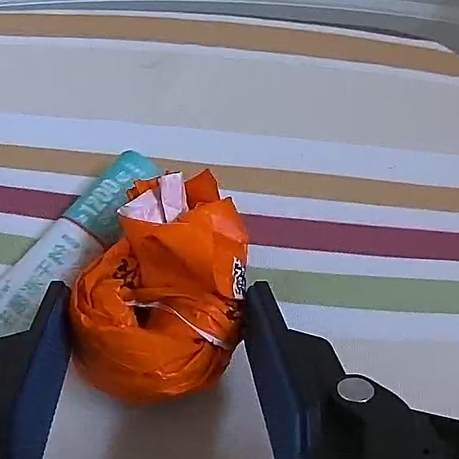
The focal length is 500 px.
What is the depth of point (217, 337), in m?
0.103
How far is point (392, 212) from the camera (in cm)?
15.6
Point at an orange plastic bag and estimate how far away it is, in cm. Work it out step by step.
Location: (156, 306)
Endpoints: (79, 275), (243, 292)
Span in the image = √((243 - 79)² + (292 - 275)²) = 165 px
Actual span ≈ 3.7 cm
Depth = focal length × actual span / span in the image = 500 × 3.7 / 165 = 11.2 cm
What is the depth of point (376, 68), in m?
0.211
